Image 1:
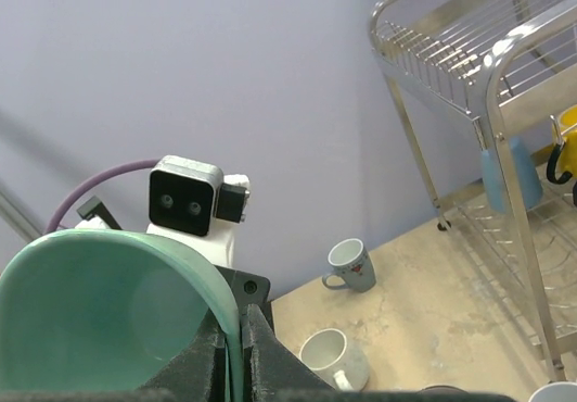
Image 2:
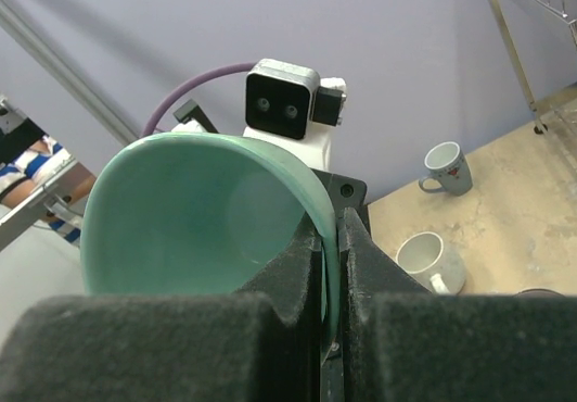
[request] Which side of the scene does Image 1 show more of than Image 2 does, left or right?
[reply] Right
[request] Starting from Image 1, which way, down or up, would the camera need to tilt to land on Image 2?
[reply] Down
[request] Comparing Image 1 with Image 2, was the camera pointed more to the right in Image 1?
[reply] Yes
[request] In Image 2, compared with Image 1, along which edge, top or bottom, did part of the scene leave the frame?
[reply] Top
